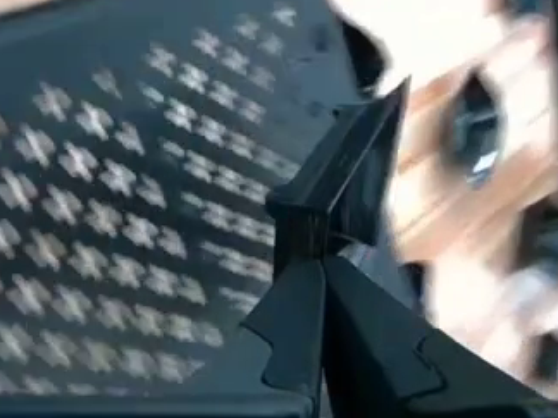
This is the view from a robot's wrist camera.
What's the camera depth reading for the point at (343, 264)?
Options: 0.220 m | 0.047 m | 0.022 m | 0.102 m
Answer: 0.102 m
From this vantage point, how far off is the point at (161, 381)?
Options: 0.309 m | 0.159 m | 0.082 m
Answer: 0.159 m
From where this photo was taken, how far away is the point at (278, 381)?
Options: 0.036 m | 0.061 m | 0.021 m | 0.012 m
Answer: 0.061 m
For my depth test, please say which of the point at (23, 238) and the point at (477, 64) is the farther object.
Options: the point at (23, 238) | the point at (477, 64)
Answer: the point at (477, 64)
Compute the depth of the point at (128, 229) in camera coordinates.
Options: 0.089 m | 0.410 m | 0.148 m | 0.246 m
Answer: 0.148 m
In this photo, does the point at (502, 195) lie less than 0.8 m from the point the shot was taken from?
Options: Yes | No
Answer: Yes
